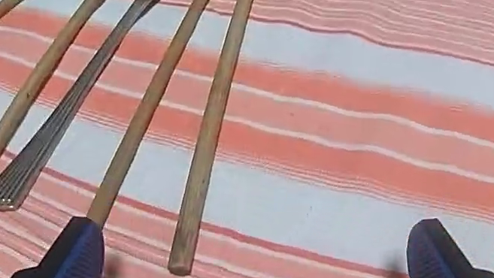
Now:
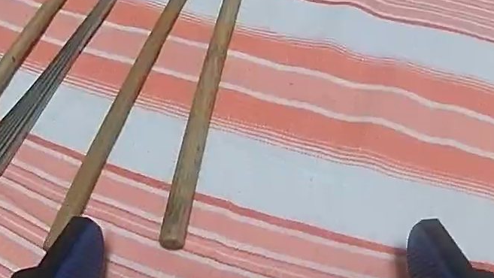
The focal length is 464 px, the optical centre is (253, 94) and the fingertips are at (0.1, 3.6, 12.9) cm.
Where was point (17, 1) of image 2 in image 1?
[30, 37]
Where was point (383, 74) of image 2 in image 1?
[381, 101]
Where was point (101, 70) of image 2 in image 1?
[112, 104]
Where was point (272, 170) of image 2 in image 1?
[274, 199]
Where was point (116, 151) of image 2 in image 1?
[128, 183]
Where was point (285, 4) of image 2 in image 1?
[287, 35]
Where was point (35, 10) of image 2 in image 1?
[48, 46]
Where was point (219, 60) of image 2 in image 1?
[224, 93]
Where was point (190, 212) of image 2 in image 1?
[196, 240]
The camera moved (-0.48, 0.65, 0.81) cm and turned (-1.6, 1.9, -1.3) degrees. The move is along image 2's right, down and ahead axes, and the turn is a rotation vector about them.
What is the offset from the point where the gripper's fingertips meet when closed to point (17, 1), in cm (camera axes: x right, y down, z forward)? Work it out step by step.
Same point in image 1: (30, 37)
Lens distortion: too large to triangulate
Estimated depth ≈ 18.8 cm
Right of the camera ≈ -10.7 cm
Down from the camera ≈ -4.2 cm
Offset = (right, down, depth) - fingertips = (-10.7, -4.2, 18.8) - (0.1, 3.6, 12.9) = (-10.8, -7.8, 5.9) cm
If I closed now, would that point be between the fingertips? no
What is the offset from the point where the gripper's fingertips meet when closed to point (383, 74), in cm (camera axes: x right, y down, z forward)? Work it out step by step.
Same point in image 1: (381, 101)
Lens distortion: too large to triangulate
Estimated depth ≈ 16.7 cm
Right of the camera = (x - centre x) × depth / focal length = (383 - 253) × 16.7 / 464 = 4.7 cm
Down from the camera = (y - centre y) × depth / focal length = (74 - 94) × 16.7 / 464 = -0.7 cm
Offset = (right, down, depth) - fingertips = (4.7, -0.7, 16.7) - (0.1, 3.6, 12.9) = (4.6, -4.3, 3.8) cm
If I closed now, would that point be between the fingertips? no
